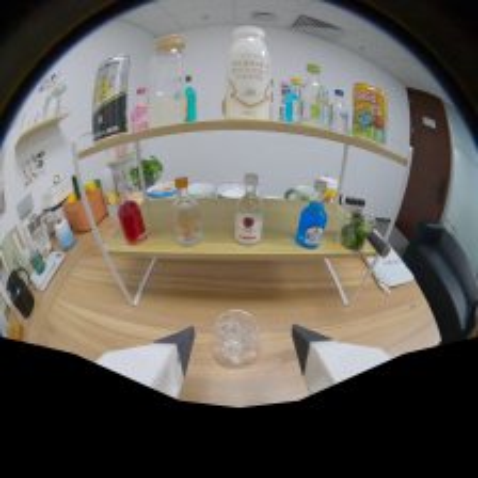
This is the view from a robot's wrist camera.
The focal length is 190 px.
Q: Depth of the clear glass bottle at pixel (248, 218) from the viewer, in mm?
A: 243 mm.
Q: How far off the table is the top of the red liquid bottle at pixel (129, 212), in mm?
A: 252 mm.
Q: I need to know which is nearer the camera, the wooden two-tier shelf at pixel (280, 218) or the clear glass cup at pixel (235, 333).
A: The clear glass cup.
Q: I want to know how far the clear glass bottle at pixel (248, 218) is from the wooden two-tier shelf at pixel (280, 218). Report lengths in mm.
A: 118 mm.
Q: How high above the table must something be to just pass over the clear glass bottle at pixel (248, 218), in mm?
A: 252 mm.
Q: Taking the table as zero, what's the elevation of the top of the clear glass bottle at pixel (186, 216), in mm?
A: 252 mm.
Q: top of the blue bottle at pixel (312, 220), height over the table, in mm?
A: 252 mm.
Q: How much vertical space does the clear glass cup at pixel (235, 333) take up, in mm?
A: 78 mm.
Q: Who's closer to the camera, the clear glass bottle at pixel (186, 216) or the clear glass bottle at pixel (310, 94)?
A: The clear glass bottle at pixel (310, 94).
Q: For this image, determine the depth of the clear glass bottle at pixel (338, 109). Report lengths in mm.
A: 230 mm.
